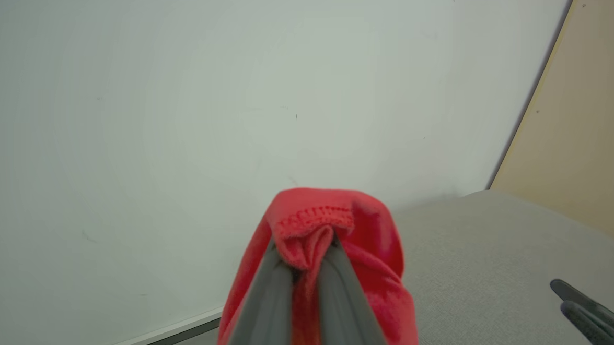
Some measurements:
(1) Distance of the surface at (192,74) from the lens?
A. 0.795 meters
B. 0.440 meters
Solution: B
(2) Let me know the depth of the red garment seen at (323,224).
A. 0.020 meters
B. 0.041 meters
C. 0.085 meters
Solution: C
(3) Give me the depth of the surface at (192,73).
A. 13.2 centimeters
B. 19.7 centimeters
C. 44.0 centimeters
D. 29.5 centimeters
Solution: C
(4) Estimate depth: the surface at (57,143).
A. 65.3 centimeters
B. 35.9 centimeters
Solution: B
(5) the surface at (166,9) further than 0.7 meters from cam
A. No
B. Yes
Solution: A
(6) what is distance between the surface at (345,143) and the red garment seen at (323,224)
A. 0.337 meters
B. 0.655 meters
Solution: B
